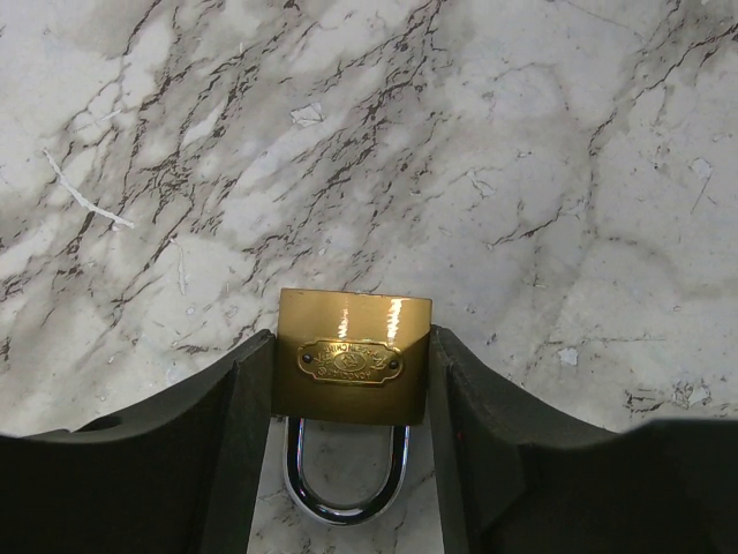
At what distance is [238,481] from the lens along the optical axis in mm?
60

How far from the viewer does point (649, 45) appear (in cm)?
16.4

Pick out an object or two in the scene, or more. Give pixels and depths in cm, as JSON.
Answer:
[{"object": "chrome shackle", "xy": [347, 498], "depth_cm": 14.9}, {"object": "brass padlock", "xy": [352, 317], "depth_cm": 13.6}]

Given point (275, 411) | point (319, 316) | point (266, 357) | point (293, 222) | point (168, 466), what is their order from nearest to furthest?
point (168, 466) < point (275, 411) < point (266, 357) < point (319, 316) < point (293, 222)

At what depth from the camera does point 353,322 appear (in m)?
0.136

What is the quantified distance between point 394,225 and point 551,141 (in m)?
0.064

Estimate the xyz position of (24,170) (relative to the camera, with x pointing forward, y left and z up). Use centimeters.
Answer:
(15.8, 12.3, 4.0)

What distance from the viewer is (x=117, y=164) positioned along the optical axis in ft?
0.519

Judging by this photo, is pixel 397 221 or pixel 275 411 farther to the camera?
pixel 397 221

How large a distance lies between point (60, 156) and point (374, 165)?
0.111m

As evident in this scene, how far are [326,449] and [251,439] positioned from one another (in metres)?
0.090

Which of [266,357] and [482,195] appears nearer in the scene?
[266,357]

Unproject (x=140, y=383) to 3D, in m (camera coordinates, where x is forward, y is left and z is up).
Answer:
(0.152, 0.079, -0.034)

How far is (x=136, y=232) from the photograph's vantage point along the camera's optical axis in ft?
0.512

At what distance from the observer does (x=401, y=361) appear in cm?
11.1

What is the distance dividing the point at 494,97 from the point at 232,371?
0.427 feet

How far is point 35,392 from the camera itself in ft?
0.496

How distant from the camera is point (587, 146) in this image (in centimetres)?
16.0
